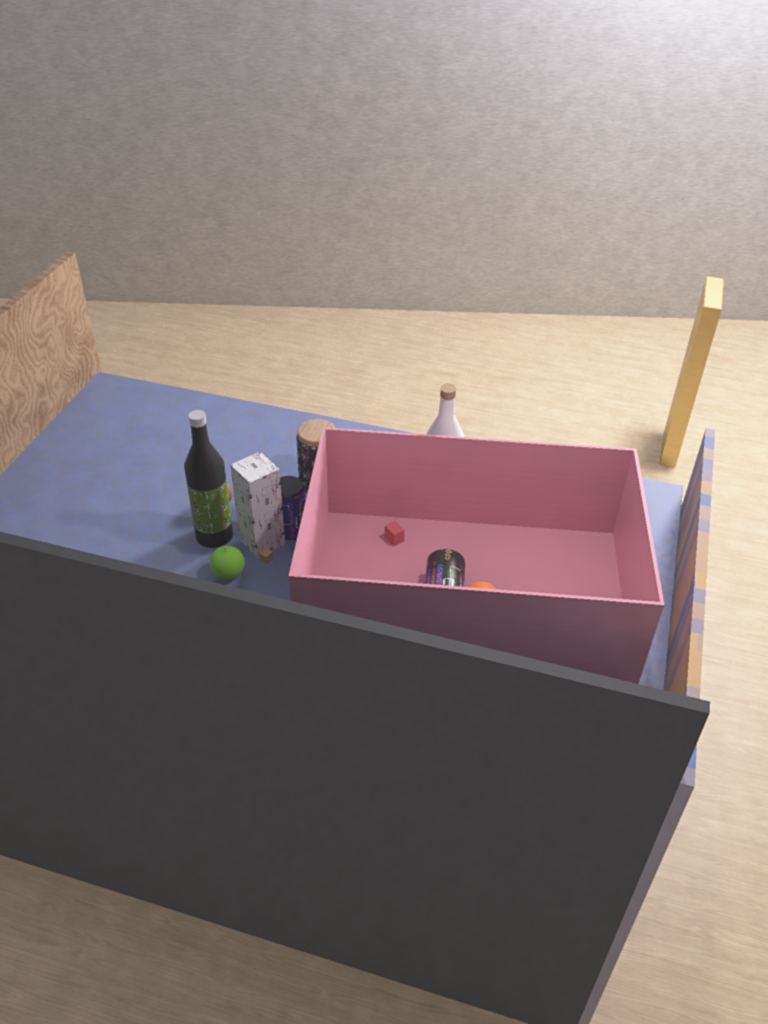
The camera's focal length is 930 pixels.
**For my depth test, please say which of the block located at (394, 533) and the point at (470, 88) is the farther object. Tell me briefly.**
The point at (470, 88), I'd say.

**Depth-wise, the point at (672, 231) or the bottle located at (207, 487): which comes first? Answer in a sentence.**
The bottle located at (207, 487) is closer.

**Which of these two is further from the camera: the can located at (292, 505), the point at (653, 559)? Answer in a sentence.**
That would be the can located at (292, 505).

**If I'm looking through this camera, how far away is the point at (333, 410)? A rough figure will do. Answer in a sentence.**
The point at (333, 410) sits about 3.6 m away.

